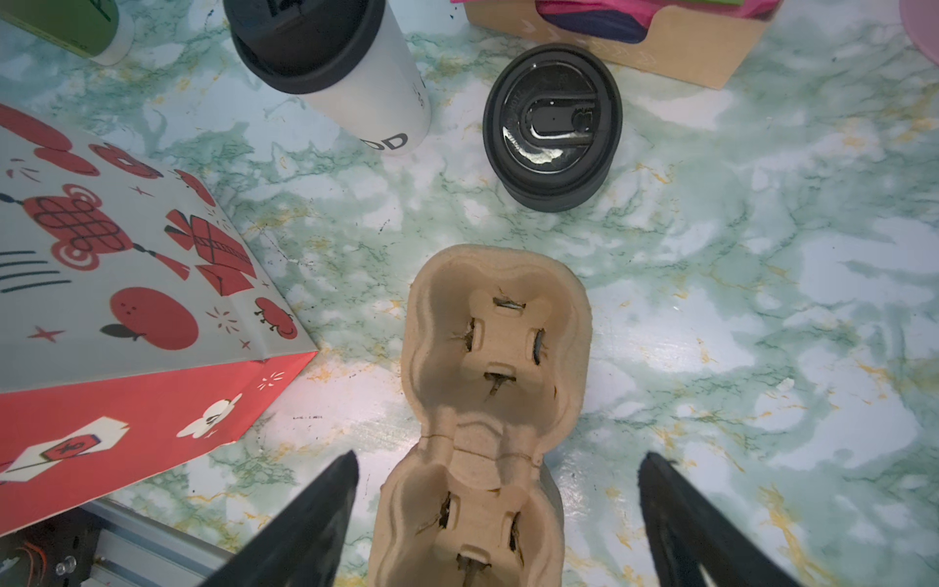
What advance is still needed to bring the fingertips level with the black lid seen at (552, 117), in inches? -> About 6.1 inches
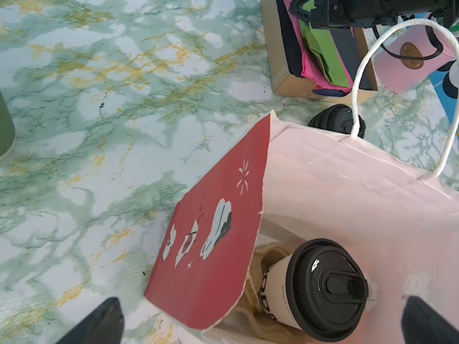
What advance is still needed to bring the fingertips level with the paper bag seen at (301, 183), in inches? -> About 6.4 inches
